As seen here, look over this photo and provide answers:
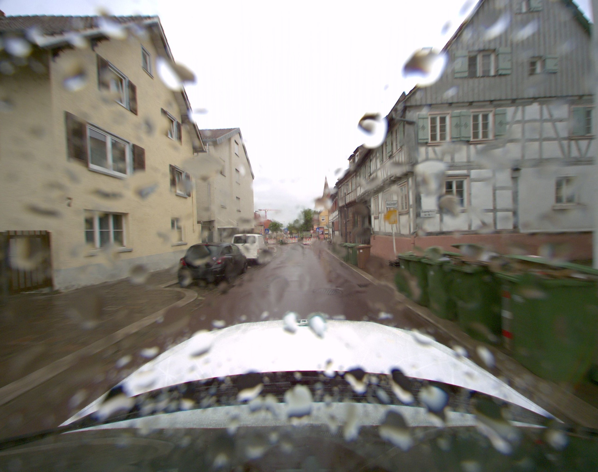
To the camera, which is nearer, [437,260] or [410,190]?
[437,260]

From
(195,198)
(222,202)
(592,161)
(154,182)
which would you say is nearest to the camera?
(592,161)

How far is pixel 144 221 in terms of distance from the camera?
32.5 ft

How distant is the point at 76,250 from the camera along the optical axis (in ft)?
22.8

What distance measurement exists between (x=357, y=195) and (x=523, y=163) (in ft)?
37.8

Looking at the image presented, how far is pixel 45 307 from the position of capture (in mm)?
6300

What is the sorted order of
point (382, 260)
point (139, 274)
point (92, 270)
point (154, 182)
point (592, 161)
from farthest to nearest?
1. point (382, 260)
2. point (154, 182)
3. point (139, 274)
4. point (92, 270)
5. point (592, 161)

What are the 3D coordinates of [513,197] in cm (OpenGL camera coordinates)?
(853, 148, -908)

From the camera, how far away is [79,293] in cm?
666

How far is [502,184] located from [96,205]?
1533 cm

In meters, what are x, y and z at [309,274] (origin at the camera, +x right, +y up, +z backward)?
(0.27, -1.64, -9.42)

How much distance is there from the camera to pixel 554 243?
28.7 feet

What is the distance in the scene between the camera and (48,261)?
6399 mm

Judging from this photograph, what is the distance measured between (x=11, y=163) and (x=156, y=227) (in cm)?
480

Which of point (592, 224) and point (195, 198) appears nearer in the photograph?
point (592, 224)

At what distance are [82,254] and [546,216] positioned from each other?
670 inches

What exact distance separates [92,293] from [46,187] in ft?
11.2

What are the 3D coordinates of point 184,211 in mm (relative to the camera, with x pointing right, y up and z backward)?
(-6984, 1316, -13140)

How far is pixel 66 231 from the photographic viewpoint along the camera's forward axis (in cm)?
666

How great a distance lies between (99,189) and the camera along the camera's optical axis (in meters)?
7.80

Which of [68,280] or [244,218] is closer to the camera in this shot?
[68,280]

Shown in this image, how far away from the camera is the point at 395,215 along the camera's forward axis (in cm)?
1053

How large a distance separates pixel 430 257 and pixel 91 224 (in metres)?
10.8
